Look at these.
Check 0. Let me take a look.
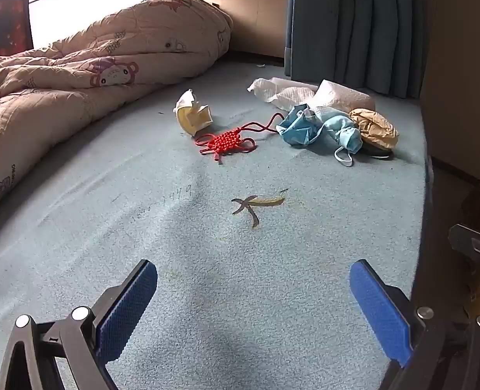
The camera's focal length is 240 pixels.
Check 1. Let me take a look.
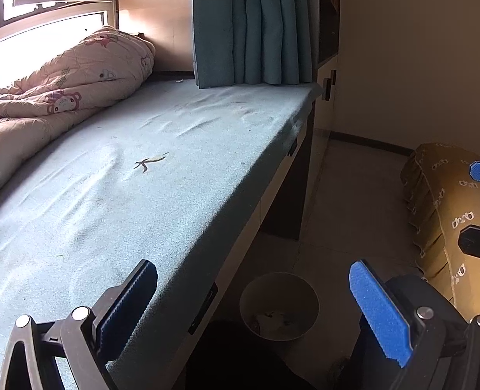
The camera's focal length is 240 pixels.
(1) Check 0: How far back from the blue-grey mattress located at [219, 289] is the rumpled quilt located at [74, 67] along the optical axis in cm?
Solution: 19.4cm
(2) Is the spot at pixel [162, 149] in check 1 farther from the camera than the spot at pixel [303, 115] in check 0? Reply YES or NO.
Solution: YES
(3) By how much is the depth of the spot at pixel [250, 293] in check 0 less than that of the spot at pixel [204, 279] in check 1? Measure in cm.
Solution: 6.3cm
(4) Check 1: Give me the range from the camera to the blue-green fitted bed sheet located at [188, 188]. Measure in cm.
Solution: 26.7cm
